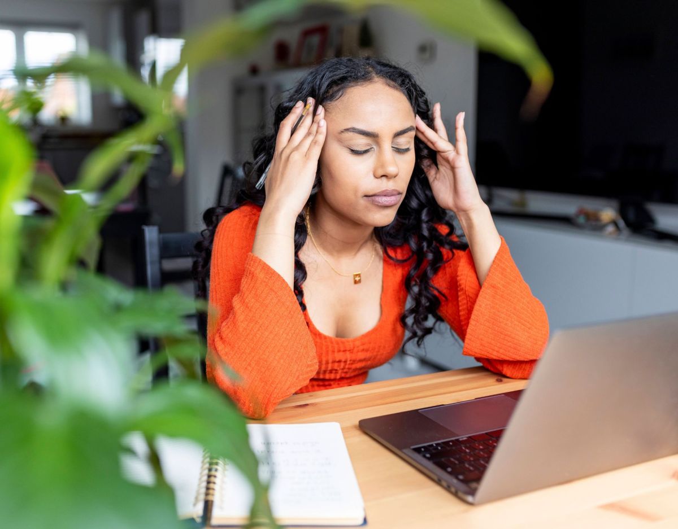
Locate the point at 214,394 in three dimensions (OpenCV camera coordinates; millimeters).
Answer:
(-51, 54, 282)

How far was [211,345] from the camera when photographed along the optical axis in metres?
1.07

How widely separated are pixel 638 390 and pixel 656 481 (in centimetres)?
13

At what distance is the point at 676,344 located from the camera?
70 centimetres

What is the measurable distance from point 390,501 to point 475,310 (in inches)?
23.2

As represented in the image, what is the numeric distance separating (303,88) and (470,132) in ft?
6.90

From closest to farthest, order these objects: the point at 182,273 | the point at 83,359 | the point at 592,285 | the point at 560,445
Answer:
the point at 83,359 → the point at 560,445 → the point at 592,285 → the point at 182,273

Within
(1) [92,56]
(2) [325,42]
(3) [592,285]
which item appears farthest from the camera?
(2) [325,42]

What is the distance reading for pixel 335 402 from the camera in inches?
39.0

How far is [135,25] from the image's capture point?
23.4 feet

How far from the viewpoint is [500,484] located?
2.22ft

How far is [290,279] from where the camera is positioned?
113 centimetres

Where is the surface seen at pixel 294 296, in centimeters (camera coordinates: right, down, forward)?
(-7, 5, 108)

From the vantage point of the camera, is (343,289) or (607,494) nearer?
(607,494)

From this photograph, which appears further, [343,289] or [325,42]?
[325,42]

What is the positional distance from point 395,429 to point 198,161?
17.3ft

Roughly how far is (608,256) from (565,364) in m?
1.73

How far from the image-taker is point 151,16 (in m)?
6.47

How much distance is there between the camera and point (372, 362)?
135cm

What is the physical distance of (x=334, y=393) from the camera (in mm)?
1031

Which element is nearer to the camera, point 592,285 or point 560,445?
point 560,445

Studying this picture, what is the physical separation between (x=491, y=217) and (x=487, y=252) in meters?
0.08

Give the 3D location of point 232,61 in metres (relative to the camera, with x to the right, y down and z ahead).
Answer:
(-0.04, -0.08, 0.28)
